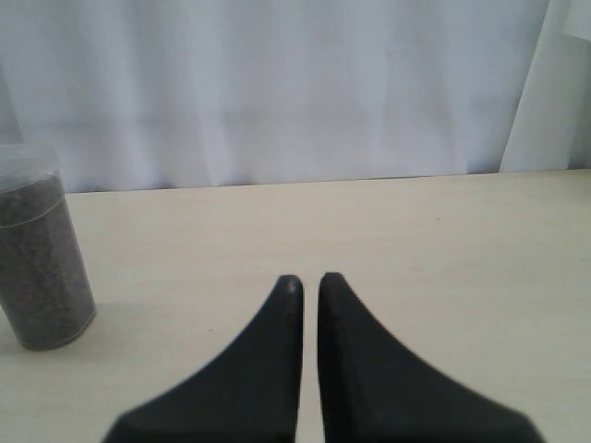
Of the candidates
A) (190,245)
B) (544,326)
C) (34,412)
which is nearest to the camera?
(34,412)

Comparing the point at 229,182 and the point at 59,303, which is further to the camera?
the point at 229,182

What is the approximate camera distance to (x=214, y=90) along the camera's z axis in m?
0.669

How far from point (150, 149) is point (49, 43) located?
0.194m

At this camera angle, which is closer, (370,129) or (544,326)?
(544,326)

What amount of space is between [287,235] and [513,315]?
0.904ft

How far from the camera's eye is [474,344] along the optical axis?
0.409 meters

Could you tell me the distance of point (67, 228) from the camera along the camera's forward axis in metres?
0.399

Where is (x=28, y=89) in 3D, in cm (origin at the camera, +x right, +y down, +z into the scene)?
(-38.7, -16.5, 66.7)

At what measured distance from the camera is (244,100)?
676mm

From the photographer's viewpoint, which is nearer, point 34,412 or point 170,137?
point 34,412

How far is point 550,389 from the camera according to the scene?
14.25 inches

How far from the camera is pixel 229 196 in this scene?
2.335 feet

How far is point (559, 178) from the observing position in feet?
2.348

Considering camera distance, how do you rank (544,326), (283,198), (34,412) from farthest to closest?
1. (283,198)
2. (544,326)
3. (34,412)

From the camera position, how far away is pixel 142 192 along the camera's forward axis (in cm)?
73.7

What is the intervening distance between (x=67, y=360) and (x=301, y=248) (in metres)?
0.275

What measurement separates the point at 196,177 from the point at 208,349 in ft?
1.239

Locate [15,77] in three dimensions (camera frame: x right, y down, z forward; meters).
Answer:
(-0.400, -0.180, 0.658)

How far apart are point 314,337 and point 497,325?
0.563 ft

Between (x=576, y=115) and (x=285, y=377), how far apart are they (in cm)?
78.3

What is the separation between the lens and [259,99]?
0.676m

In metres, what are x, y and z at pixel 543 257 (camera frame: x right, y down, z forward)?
(0.284, 0.062, 0.525)
